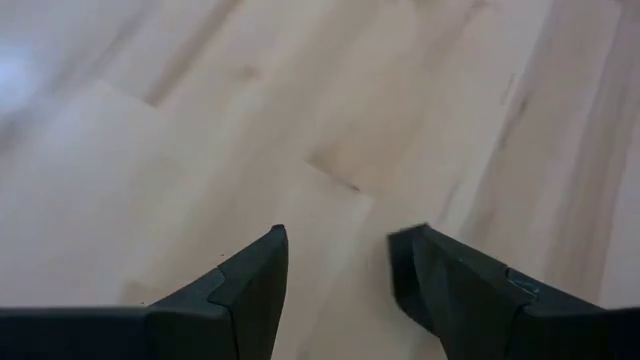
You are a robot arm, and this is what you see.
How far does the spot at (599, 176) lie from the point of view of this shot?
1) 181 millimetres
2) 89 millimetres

1) 181 millimetres

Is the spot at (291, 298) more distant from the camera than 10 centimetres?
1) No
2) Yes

2) Yes

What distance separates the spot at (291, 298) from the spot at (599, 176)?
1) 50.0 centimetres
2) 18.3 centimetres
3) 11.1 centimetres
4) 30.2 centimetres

2) 18.3 centimetres

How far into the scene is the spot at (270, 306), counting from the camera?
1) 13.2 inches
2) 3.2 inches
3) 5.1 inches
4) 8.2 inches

2) 3.2 inches

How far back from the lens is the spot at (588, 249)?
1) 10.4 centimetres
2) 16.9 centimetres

2) 16.9 centimetres

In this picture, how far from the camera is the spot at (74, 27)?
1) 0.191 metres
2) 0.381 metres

1) 0.191 metres

